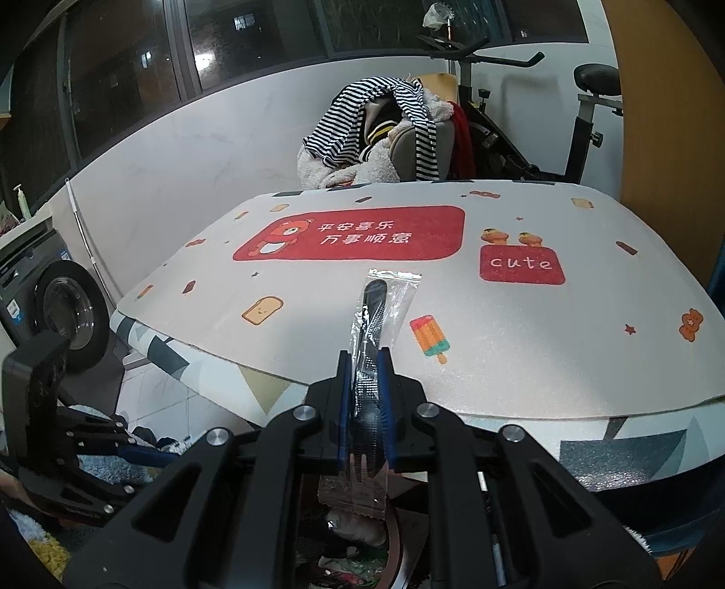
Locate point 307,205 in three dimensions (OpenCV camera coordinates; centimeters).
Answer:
(-12.4, -19.1, 60.2)

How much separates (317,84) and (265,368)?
131.3 cm

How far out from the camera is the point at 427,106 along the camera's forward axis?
0.768m

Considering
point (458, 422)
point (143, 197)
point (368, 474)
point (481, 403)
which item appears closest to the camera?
point (458, 422)

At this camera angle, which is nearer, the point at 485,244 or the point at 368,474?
the point at 368,474

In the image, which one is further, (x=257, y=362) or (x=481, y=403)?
(x=257, y=362)

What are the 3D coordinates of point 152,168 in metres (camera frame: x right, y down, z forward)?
(-0.935, -0.541, 0.887)

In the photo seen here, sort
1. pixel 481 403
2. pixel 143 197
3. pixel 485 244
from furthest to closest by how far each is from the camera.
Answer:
1. pixel 143 197
2. pixel 485 244
3. pixel 481 403

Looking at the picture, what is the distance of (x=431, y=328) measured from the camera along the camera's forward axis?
0.740ft

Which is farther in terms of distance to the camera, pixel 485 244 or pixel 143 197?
pixel 143 197

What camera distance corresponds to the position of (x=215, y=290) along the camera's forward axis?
37.0 centimetres

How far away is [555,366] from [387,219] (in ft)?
1.112

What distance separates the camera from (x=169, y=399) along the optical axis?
0.841 m

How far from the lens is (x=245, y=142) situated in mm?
1036

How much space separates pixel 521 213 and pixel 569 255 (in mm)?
133

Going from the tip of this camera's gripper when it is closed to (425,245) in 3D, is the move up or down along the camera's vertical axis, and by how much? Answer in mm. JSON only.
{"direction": "up", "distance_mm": 92}

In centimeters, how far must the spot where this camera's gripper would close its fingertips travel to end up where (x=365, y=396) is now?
2.0

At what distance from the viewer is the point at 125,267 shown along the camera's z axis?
39.47 inches

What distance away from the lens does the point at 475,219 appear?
14.75 inches

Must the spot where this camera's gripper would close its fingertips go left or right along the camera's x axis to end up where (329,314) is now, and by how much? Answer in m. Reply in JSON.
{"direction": "left", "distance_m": 0.034}

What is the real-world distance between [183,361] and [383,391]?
10.72 inches

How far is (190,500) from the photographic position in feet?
0.132

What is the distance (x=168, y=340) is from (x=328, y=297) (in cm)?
22.6

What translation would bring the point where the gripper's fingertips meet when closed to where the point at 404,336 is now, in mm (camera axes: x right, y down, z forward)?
(33, 1, 96)

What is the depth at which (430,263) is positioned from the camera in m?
0.305

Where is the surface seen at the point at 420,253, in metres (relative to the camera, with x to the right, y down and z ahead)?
(0.069, -0.044, 0.326)

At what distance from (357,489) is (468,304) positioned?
187 millimetres
